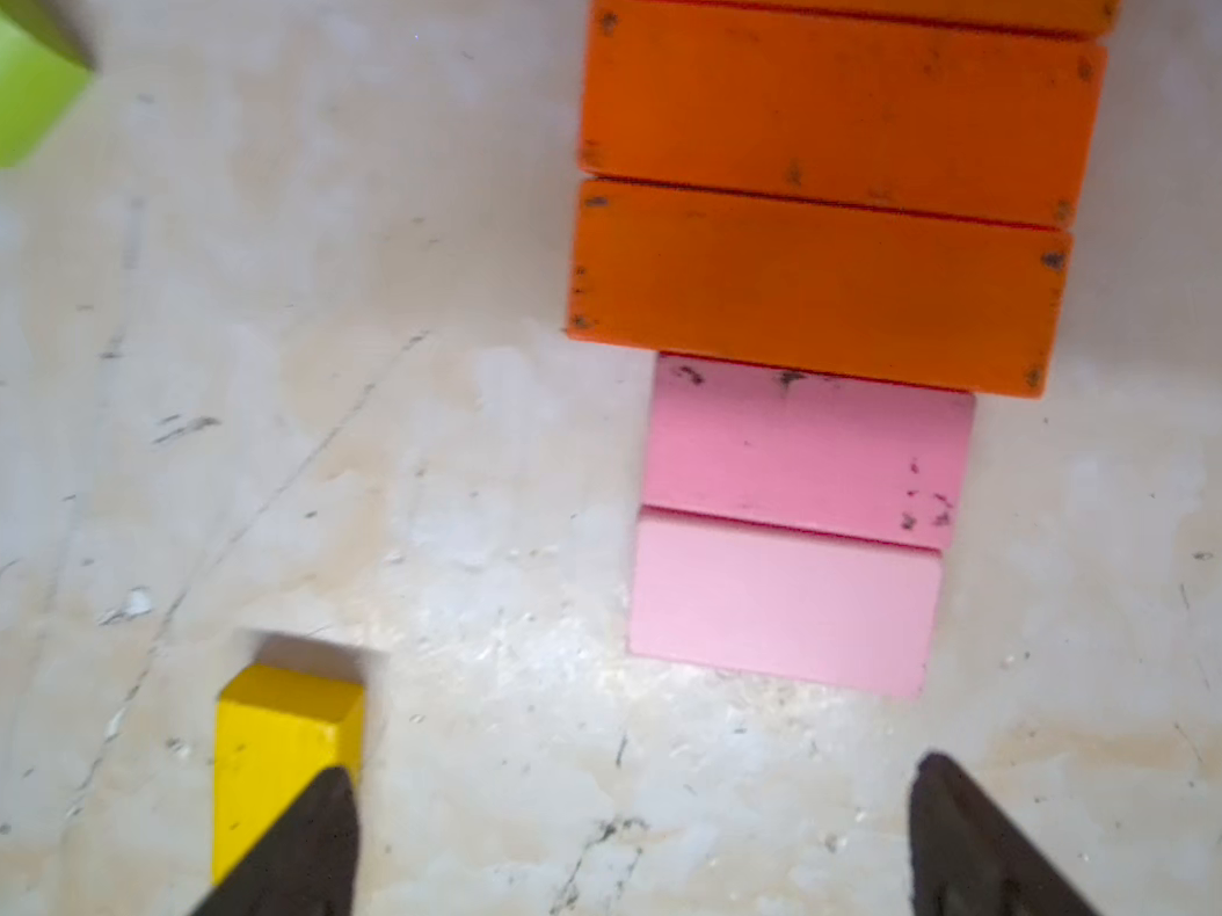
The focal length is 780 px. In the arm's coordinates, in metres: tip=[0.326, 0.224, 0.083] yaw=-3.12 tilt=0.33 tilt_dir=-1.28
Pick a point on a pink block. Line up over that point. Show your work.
Pink block: at (756, 600)
Spot straight below the gripper: (649, 600)
Error right in the picture ≈ 0.021 m
Error up in the picture ≈ 0.002 m
Picture right, in the arm's axes = (cos(yaw), sin(yaw)) = (cos(-3.12), sin(-3.12)) = (-1.000, -0.022)
Picture up, in the arm's axes = (-sin(yaw), cos(yaw)) = (0.022, -1.000)
Move = error right × picture right + error up × picture up = 0.021 × (-1.000, -0.022) + 0.002 × (0.022, -1.000) = (-0.021, -0.002) m
Goal = tip + move = (0.326, 0.224) + (-0.021, -0.002) = (0.305, 0.222) m
Distance to move = √((-0.021)² + (-0.002)²) = 0.021 m
Already lined up (within 0.02 m)? 0.021 ≥ 0.02, so no
